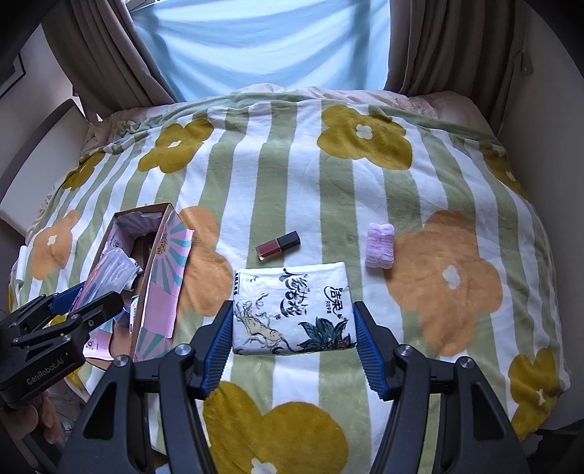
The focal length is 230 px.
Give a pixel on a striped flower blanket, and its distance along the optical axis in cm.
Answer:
(292, 164), 47.0 cm

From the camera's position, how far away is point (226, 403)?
27.3 cm

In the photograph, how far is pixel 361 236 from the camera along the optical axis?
0.411m

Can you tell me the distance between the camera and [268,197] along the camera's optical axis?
46.8 cm

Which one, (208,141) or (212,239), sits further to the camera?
(208,141)

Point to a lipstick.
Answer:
(278, 245)

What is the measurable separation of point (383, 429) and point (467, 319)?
0.245 meters

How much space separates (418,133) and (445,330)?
491 millimetres

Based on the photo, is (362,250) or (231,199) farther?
(231,199)

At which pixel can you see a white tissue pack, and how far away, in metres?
(292, 310), 0.105 metres

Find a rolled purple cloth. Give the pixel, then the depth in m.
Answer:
(380,245), 0.368 m

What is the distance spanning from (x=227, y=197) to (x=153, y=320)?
30.7cm

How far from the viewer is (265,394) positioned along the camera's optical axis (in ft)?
0.928

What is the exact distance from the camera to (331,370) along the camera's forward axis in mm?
305

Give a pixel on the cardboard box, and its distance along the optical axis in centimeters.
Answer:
(161,292), 33.0 centimeters

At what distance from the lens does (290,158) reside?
0.473 m

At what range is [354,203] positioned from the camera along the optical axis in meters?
0.432

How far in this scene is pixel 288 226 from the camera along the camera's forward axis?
438 millimetres

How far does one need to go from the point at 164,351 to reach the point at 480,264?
632 mm

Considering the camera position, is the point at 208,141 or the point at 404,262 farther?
the point at 208,141

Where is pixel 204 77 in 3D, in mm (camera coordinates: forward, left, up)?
(791, 420, 830)

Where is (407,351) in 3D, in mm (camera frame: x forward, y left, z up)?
(68, -43, -38)
